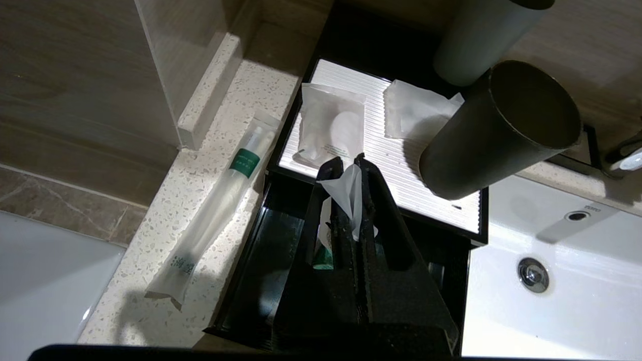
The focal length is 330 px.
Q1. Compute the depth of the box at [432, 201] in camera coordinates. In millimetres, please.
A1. approx. 313 mm

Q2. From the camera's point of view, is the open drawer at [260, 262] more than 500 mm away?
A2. no

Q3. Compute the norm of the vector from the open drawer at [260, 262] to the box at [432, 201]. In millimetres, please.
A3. approx. 174 mm

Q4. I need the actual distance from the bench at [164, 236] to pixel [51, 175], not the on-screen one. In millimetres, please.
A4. approx. 408 mm

